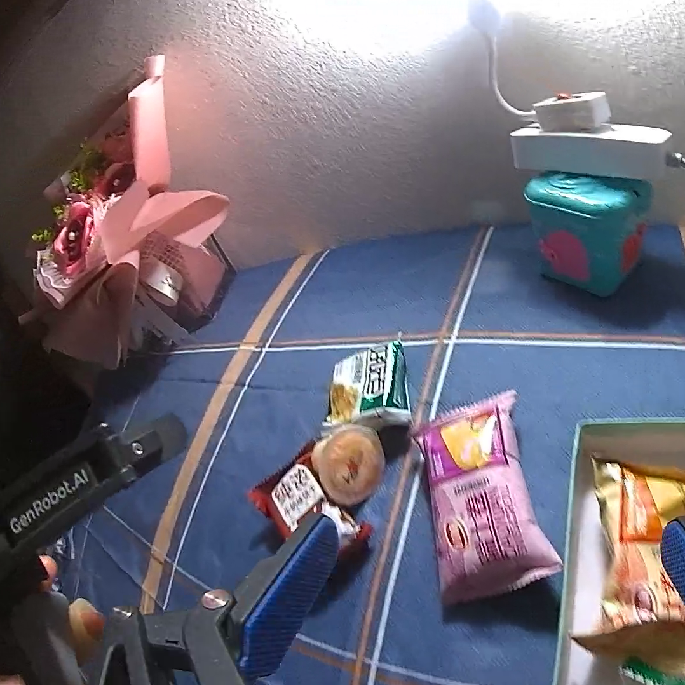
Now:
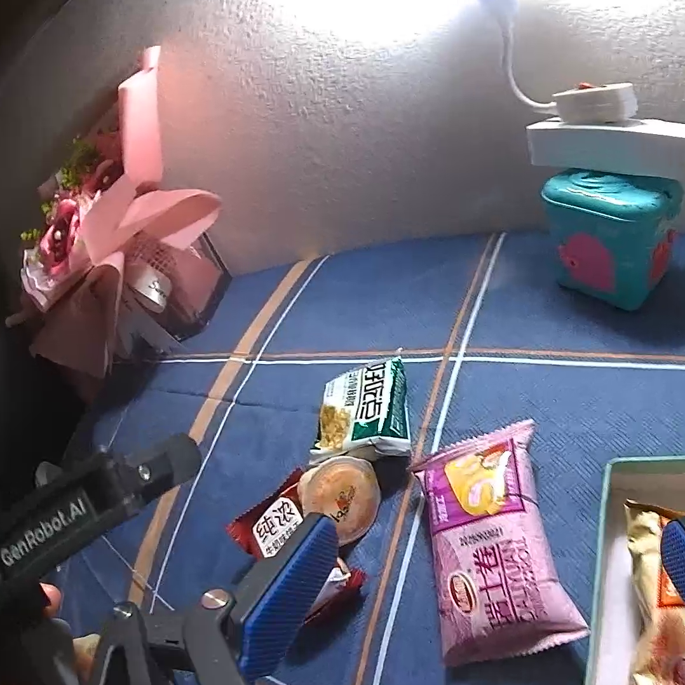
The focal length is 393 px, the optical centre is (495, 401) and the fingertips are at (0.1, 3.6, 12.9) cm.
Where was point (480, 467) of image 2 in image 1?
[470, 430]
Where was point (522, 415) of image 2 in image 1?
[506, 387]
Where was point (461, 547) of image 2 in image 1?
[455, 496]
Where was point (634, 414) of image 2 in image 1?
[604, 386]
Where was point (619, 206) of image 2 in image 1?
[591, 205]
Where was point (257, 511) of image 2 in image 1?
[275, 478]
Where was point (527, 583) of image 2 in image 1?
[510, 524]
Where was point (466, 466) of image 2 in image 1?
[459, 429]
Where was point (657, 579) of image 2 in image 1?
[619, 519]
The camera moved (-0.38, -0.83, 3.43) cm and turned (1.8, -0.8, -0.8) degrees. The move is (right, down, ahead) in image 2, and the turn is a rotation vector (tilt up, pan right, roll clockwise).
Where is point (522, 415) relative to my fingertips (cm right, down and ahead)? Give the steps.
In image 1: (506, 387)
Lens distortion: too large to triangulate
Estimated depth ≈ 22.4 cm
Right of the camera = (x − centre x) × depth / focal length = (522 − 495) × 22.4 / 393 = 1.5 cm
Down from the camera = (y − centre y) × depth / focal length = (415 − 401) × 22.4 / 393 = 0.8 cm
Offset = (right, down, depth) − fingertips = (1.5, 0.8, 22.4) − (0.1, 3.6, 12.9) = (1.4, -2.8, 9.5) cm
Is that point where the fingertips would close? no
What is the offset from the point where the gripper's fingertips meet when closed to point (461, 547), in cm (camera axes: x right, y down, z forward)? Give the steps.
In image 1: (455, 496)
Lens distortion: too large to triangulate
Estimated depth ≈ 15.6 cm
Right of the camera ≈ -1.5 cm
Down from the camera ≈ 6.1 cm
Offset = (right, down, depth) − fingertips = (-1.5, 6.1, 15.6) − (0.1, 3.6, 12.9) = (-1.6, 2.5, 2.7) cm
Is that point where the fingertips would close? no
